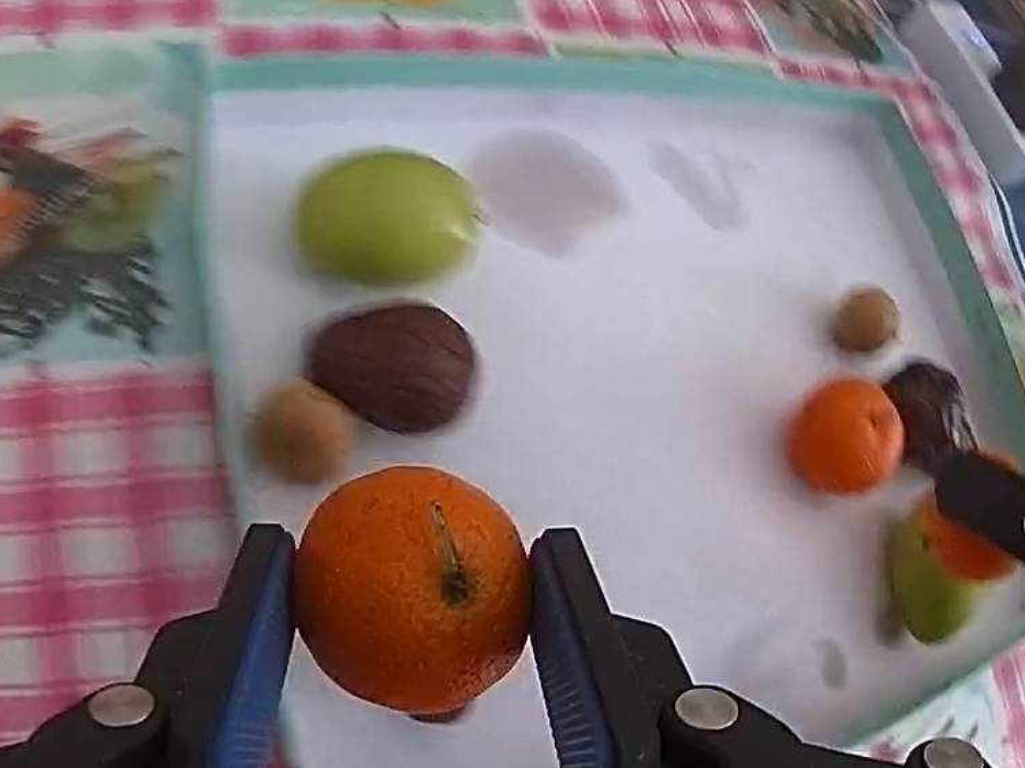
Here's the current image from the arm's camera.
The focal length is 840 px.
After exchanging the two side halves of this picture, would the right half contain the small tan fruit at pixel (301, 428)?
1) yes 2) no
1)
Which side of the frame, right or left, is free of the fruit tray at pixel (679, 219)?
1) left 2) right
1)
If air were blown at the fruit tray at pixel (679, 219) from the photo's middle outward, which way would the fruit tray at pixel (679, 219) be pushed, left or right?
1) left 2) right
2)
